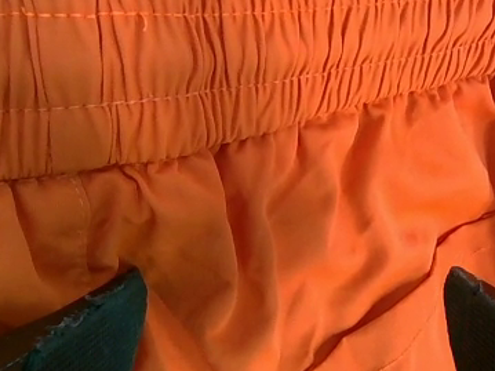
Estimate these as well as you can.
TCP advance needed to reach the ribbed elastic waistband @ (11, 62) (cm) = 1.0
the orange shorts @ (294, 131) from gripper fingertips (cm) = 4.1
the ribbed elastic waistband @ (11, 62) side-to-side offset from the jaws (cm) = left by 5.5
